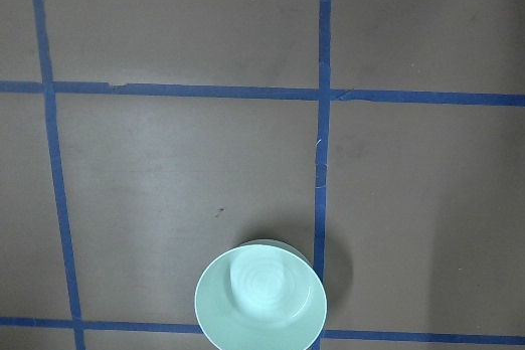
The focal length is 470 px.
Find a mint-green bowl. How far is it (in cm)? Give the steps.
Pixel: (259, 297)
Edge pixels: (208, 339), (312, 270)
Apparent size = √((312 − 208)² + (339 − 270)²) = 125 px
Real size ≈ 11.7 cm
Distance = focal length × real size / apparent size = 470 × 11.7 / 125 = 44.0 cm
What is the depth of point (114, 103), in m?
0.42
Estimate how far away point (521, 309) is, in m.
0.48
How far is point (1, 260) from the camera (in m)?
0.47
